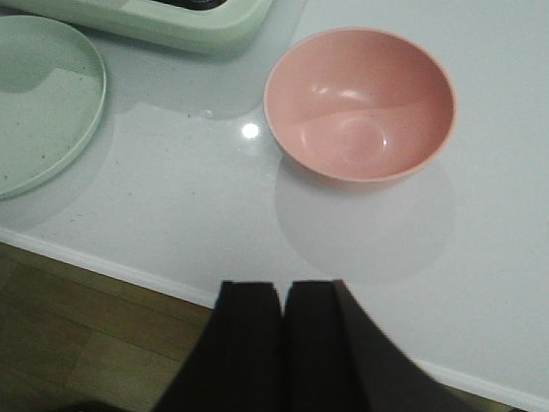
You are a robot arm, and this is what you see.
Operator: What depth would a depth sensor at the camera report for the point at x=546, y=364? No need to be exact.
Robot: I'd say 0.32 m.
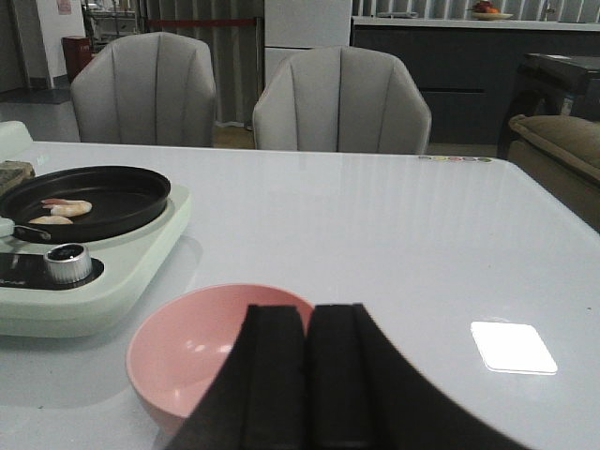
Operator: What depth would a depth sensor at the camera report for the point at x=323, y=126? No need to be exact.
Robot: I'd say 1.32 m.
